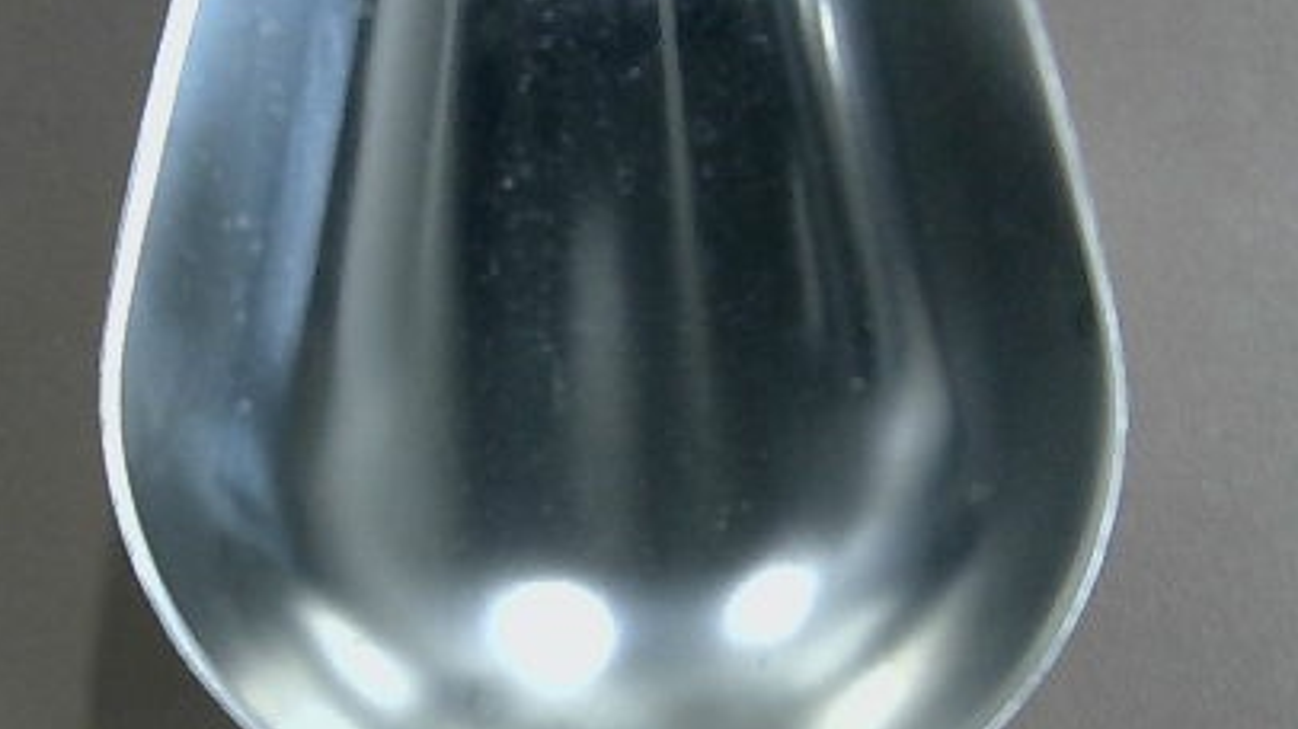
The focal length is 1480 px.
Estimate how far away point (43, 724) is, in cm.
19.2
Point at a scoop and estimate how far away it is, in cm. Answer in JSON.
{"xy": [618, 388], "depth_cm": 14.9}
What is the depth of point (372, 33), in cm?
15.2
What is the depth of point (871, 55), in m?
0.16
